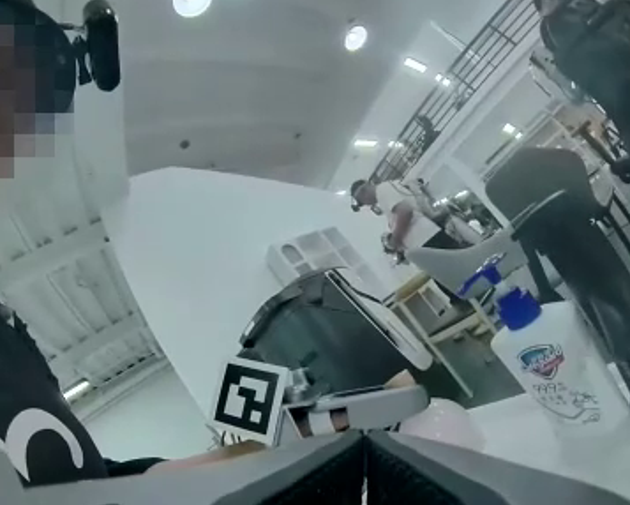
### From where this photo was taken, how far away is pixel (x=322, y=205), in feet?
I'd say 13.0 ft.

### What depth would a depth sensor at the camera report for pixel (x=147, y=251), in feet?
5.7 ft, roughly.

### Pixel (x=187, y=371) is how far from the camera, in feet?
Maybe 4.3 ft.

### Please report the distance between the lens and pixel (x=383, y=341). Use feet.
Roughly 4.1 ft.

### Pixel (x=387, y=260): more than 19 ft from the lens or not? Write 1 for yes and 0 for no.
0

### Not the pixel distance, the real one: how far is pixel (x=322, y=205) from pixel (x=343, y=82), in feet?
It comes to 10.0 ft.

